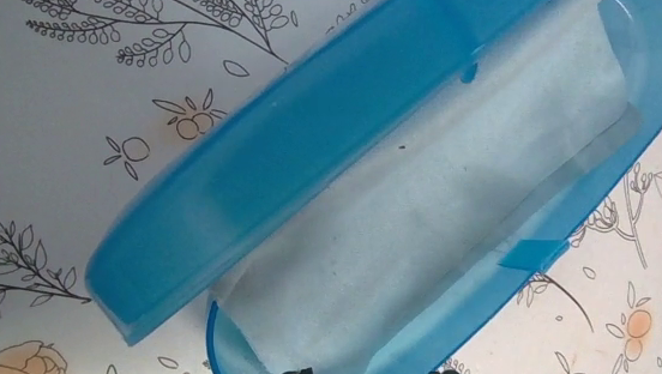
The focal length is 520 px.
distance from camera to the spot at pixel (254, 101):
0.064 m
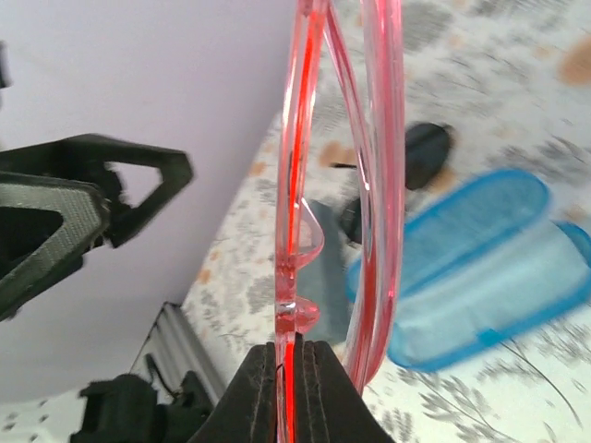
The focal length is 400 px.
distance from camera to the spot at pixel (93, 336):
0.697 m
